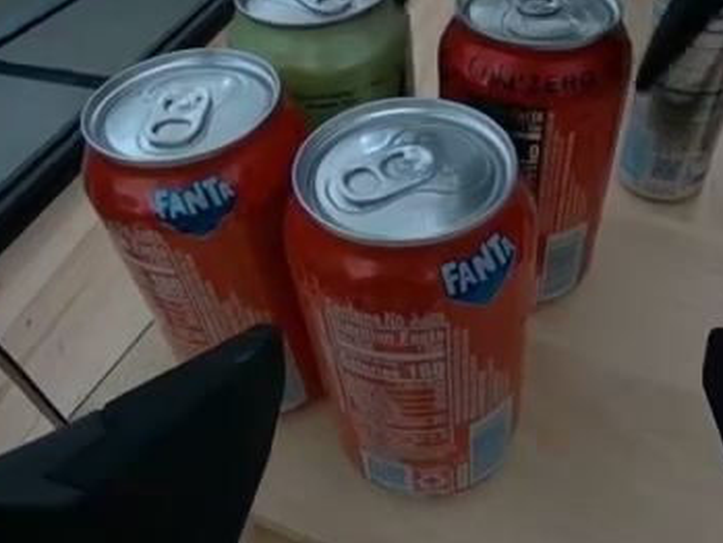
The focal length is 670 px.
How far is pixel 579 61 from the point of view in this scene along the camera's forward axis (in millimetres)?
199

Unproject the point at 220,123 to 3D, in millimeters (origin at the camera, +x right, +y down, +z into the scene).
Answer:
(-38, -40, 187)

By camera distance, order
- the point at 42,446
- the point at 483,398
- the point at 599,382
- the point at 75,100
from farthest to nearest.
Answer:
the point at 75,100 → the point at 599,382 → the point at 483,398 → the point at 42,446

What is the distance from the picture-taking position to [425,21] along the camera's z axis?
0.54 meters

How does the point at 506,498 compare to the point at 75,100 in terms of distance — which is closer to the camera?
the point at 506,498

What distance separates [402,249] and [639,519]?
5.63 inches

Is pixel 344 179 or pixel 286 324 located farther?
pixel 286 324

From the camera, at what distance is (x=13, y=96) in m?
2.13

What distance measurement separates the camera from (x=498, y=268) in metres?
0.15

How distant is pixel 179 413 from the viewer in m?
0.08

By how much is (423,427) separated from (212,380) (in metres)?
0.12

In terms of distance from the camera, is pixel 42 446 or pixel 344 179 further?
pixel 344 179

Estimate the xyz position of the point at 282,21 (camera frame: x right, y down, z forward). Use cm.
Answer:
(-2.5, -8.1, 21.9)

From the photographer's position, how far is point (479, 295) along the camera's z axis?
0.15 metres

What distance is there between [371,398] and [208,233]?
63 millimetres

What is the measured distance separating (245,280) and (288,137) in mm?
43

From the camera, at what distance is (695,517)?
21.9 centimetres

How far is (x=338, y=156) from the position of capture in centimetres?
16.8

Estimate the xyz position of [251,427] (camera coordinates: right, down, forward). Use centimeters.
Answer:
(-1.5, 2.1, 9.4)

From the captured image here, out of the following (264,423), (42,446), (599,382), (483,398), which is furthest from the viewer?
(599,382)

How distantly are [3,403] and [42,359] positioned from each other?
2.6 centimetres

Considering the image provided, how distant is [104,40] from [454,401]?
243.0 cm

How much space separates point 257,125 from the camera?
0.18 metres
